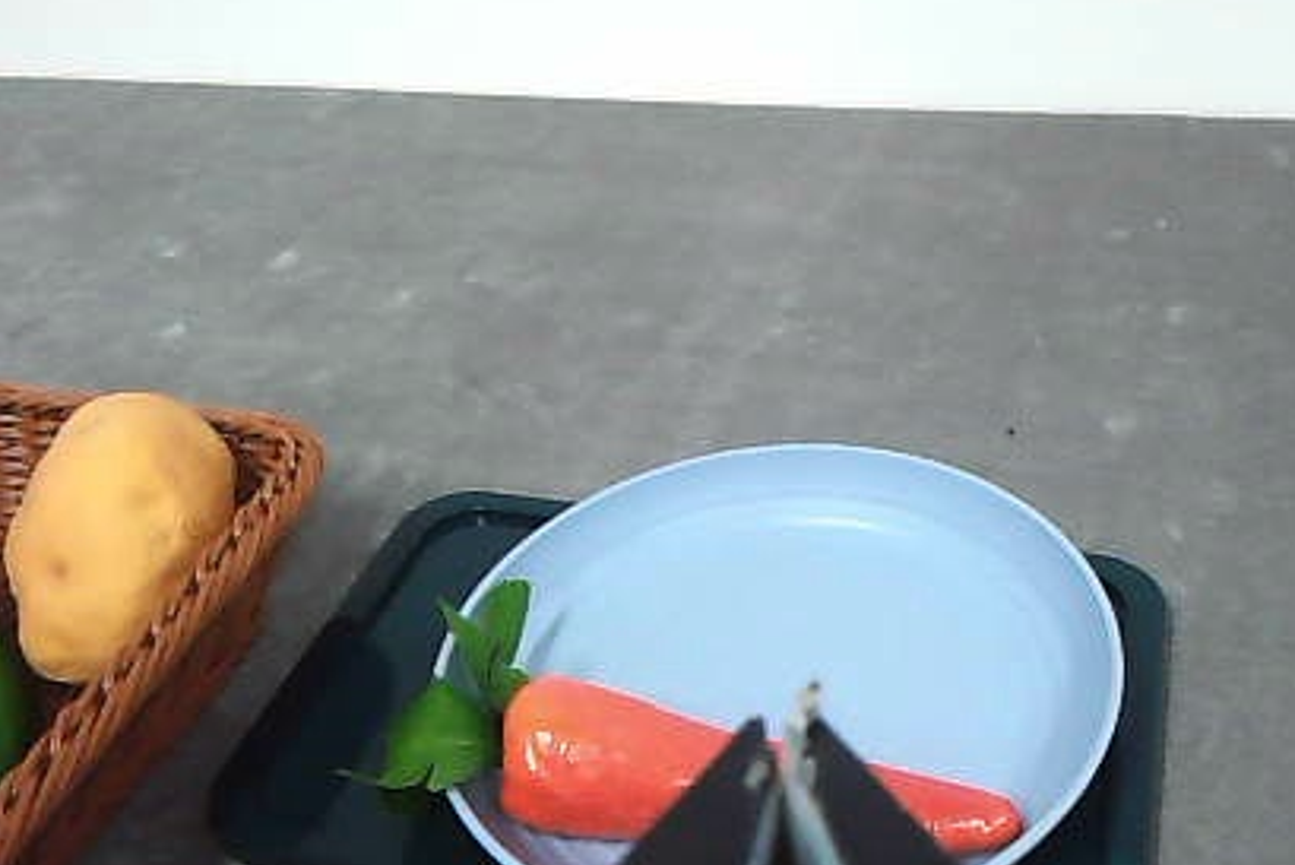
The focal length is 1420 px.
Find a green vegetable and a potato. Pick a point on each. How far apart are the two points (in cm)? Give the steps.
Green vegetable: at (444, 746), depth ≈ 38.5 cm
Potato: at (134, 483), depth ≈ 42.3 cm
Offset across the image ≈ 12.3 cm
Depth offset = 42.3 − 38.5 = 3.8 cm
Straight-line distance = √(offset across the image² + depth offset²) = √(12.3² + 3.8²) = 12.9 cm
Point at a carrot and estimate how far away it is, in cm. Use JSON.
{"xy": [600, 762], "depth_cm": 37.0}
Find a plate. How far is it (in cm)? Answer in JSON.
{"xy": [717, 581], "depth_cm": 46.5}
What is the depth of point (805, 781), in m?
0.113
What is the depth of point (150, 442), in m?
0.433
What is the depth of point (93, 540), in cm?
41.3
